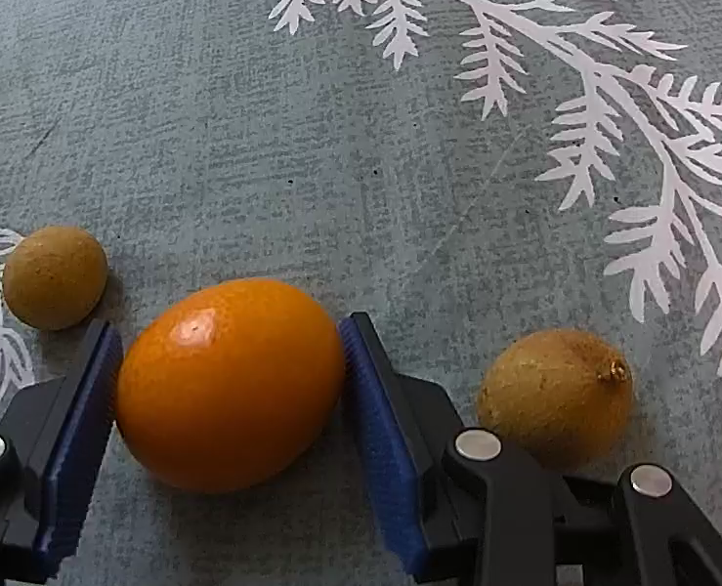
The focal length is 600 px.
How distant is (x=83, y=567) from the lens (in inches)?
4.37

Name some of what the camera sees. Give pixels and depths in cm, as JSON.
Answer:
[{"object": "orange", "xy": [231, 383], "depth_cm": 9.8}]

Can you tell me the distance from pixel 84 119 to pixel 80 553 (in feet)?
0.461

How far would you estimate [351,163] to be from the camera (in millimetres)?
154

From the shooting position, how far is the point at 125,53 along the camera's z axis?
0.641 feet

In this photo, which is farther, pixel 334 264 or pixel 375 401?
pixel 334 264

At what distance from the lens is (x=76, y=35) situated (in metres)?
0.208

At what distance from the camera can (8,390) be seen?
0.135 metres

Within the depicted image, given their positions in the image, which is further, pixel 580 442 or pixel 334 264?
pixel 334 264

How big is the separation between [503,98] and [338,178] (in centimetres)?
5.1

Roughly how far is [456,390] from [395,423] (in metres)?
0.034

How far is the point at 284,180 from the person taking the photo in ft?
0.508

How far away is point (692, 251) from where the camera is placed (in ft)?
0.413

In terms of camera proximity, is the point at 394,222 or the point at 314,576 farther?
the point at 394,222

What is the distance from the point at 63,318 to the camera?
0.440 ft

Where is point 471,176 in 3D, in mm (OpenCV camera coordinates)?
(28, -28, 145)

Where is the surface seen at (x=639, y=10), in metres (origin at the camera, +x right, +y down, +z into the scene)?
(0.095, -0.084, 0.165)

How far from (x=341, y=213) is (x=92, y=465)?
0.278 feet
